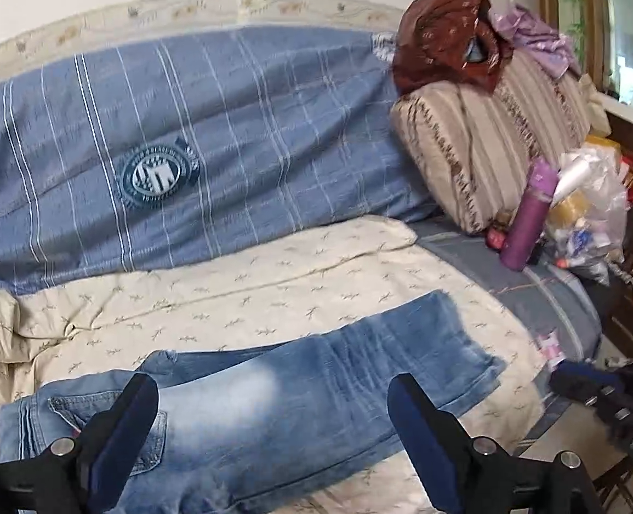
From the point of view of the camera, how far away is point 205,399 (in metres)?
0.32

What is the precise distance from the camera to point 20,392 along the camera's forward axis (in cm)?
29.6

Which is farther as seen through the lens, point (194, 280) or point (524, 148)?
point (524, 148)

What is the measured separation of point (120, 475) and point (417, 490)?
0.32m

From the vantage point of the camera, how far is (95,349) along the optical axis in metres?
0.40

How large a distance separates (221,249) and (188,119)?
246 millimetres

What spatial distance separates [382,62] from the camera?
27.35 inches

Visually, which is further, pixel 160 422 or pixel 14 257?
pixel 14 257

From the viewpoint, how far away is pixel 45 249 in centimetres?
41.0

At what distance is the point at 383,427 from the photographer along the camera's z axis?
310mm

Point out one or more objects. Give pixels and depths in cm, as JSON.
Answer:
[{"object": "striped pillow", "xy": [491, 141], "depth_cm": 59.5}, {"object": "cream leaf-print sheet", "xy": [249, 294], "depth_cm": 50.3}, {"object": "blue plaid duvet", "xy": [174, 152], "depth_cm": 53.4}, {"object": "purple bottle", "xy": [526, 217], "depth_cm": 54.9}, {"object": "blue jeans", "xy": [272, 420], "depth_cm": 31.8}]

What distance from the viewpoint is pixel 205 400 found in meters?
0.32

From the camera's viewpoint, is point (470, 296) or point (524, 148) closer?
point (470, 296)

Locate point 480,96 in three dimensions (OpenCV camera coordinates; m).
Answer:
(0.347, -0.334, 0.581)

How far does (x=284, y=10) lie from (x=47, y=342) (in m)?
0.96

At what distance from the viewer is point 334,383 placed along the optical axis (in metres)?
0.36

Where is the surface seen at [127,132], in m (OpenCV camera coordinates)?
(-0.317, -0.225, 0.489)

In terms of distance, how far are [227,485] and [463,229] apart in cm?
70.1
